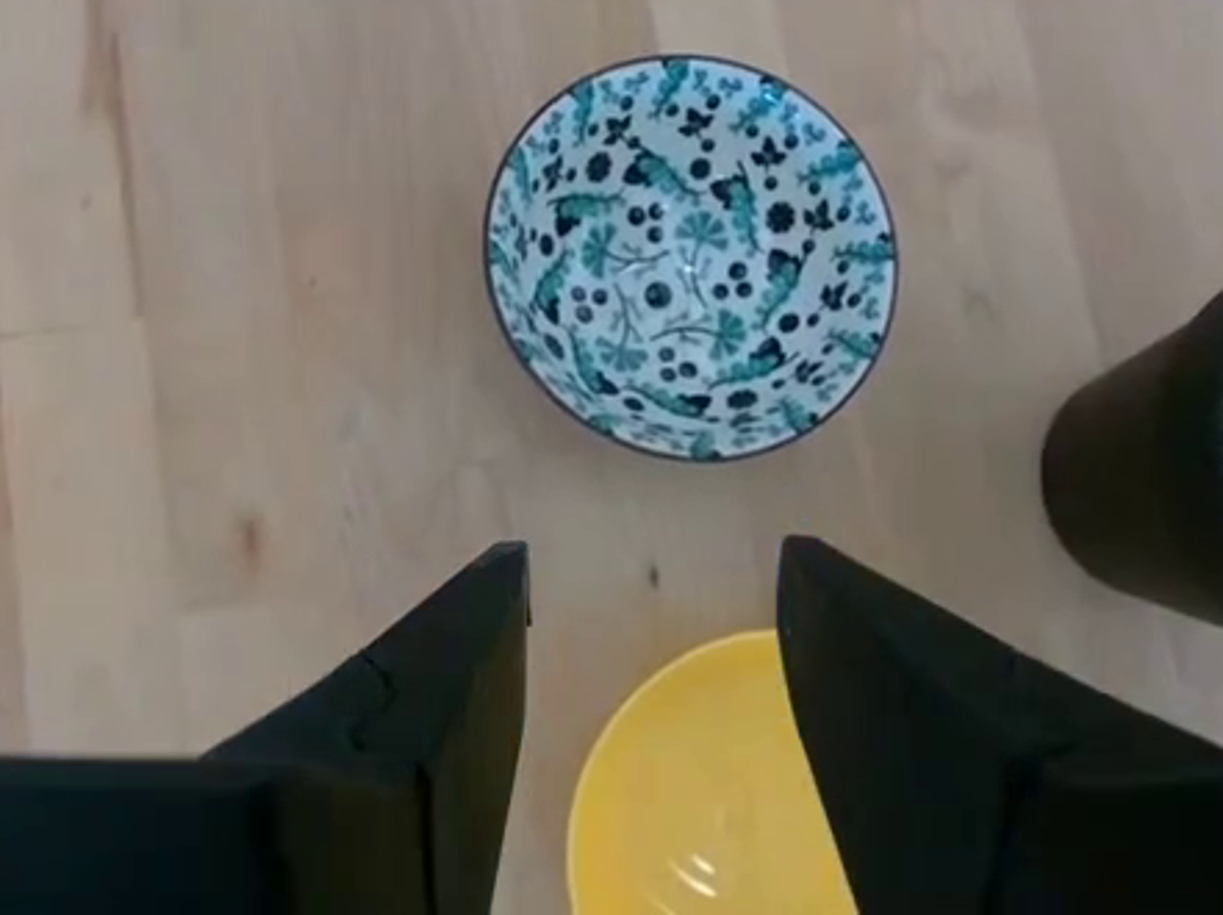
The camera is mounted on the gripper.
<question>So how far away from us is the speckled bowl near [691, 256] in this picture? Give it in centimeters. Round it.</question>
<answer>30</answer>
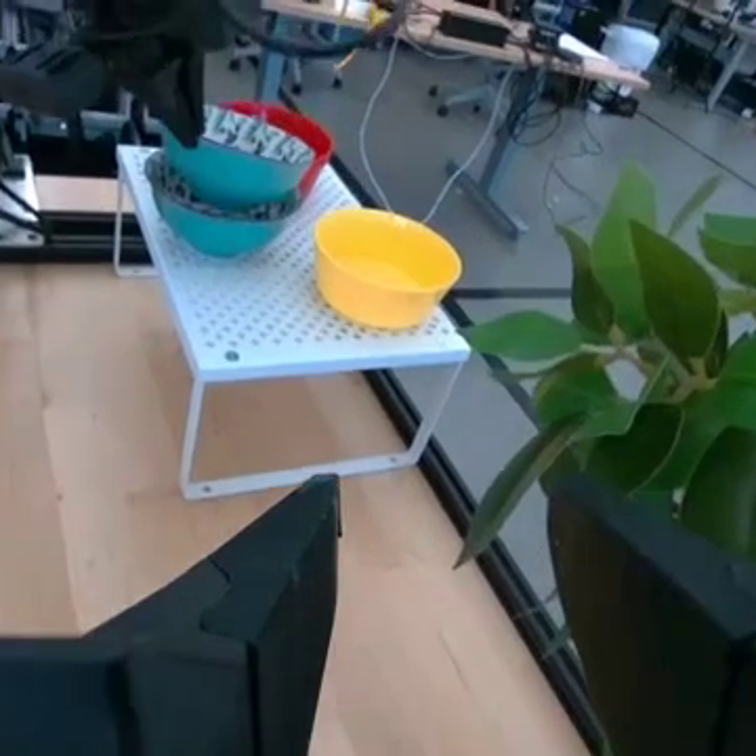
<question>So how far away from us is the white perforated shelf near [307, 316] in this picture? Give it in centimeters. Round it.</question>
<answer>51</answer>
